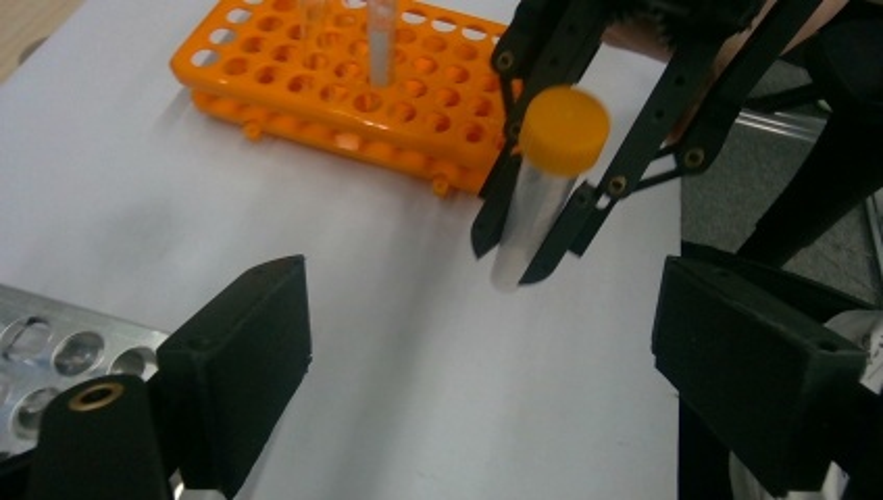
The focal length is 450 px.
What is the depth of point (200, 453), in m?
0.067
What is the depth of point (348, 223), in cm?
29.6
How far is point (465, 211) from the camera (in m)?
0.306
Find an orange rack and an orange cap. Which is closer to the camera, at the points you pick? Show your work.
Orange rack: at (273, 73), depth ≈ 29.3 cm
Orange cap: at (565, 128), depth ≈ 10.7 cm
Compare the depths: 10.7 < 29.3
Closer: orange cap
